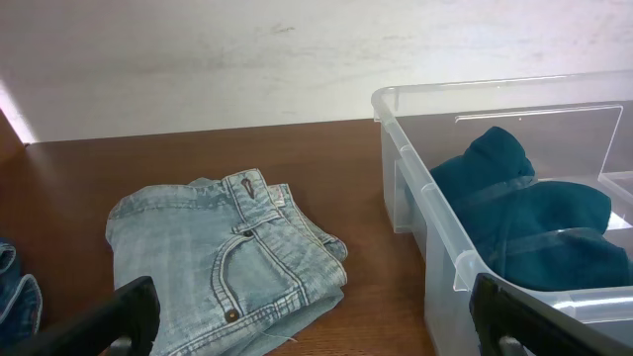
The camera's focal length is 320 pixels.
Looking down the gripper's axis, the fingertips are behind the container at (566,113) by 28.3 cm.
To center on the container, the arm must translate right.
